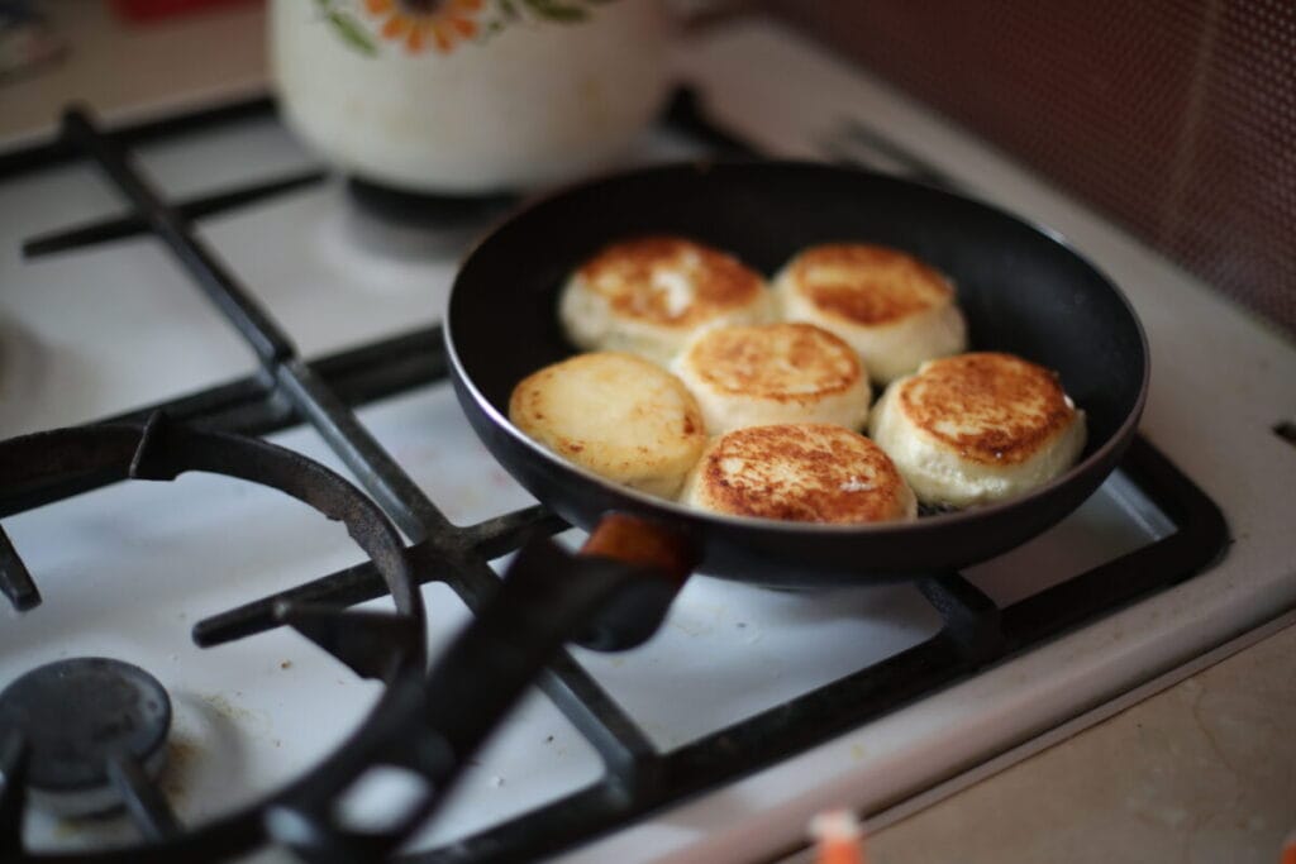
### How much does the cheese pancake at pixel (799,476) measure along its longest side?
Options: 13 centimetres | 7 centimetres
7 centimetres

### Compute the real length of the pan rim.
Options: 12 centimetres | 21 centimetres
21 centimetres

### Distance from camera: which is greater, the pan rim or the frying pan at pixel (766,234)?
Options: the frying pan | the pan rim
the frying pan

